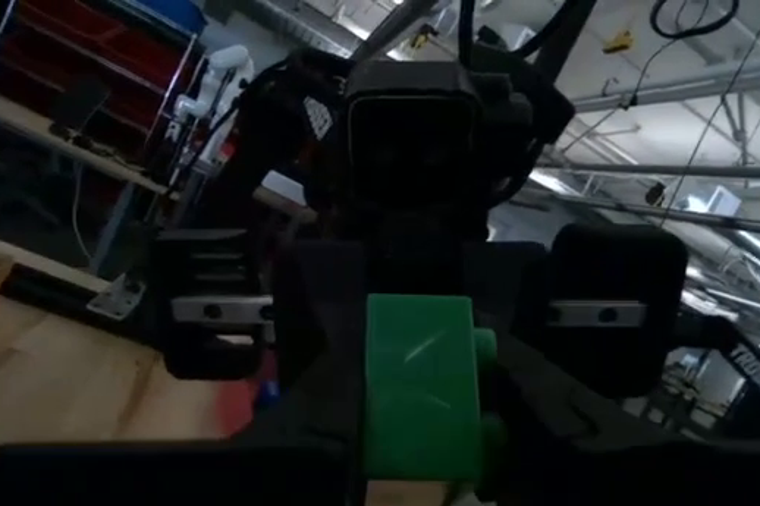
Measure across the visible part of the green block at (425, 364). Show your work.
Actual size ≈ 3.2 cm
Edge pixels: (421, 480), (428, 297)
Apparent size = √((428 - 421)² + (480 - 297)²) = 183 px
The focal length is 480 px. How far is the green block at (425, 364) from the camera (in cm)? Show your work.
Depth = focal length · actual size / apparent size = 480 · 3.2 / 183 = 8.4 cm
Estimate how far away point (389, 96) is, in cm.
15.4
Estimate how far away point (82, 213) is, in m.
3.18
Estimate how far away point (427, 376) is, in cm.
8.1
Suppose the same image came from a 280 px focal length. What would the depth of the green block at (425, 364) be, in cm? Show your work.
Depth = focal length · actual size / apparent size = 280 · 3.2 / 183 = 4.9 cm
